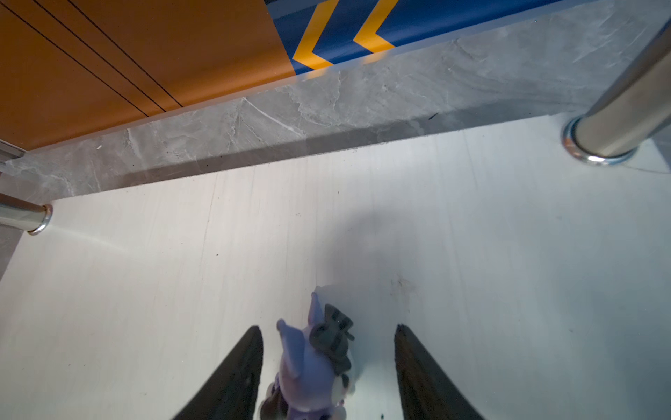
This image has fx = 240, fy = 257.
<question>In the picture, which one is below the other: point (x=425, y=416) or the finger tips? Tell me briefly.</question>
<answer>Point (x=425, y=416) appears below the finger tips in the picture.</answer>
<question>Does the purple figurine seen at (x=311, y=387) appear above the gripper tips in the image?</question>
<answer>No.</answer>
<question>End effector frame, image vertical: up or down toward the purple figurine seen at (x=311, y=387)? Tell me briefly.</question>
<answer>Looks like down.</answer>
